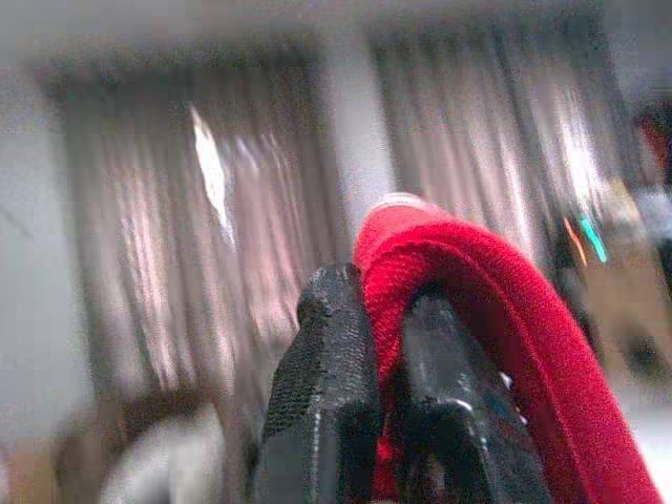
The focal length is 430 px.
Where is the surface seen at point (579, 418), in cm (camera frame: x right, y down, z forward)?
(3.8, 2.6, 6.6)

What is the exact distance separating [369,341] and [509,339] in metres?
0.027

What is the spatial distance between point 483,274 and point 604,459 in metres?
0.033

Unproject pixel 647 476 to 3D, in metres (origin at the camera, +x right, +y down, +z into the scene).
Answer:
(0.048, 0.034, 0.065)

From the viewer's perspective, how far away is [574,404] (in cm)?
6.6

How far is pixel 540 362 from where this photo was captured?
0.230 ft

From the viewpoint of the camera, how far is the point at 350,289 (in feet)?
0.240

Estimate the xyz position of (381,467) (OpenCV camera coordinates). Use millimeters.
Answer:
(7, 36, 70)

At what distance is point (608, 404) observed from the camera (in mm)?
67

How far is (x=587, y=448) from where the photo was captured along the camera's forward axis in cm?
6.5

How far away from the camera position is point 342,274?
0.077m

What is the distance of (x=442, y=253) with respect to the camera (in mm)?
75

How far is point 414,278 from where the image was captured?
73 mm

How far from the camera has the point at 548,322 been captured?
0.070 meters

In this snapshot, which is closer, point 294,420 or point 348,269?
point 294,420

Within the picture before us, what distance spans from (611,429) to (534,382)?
12 mm

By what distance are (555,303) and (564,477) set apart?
2.7 cm
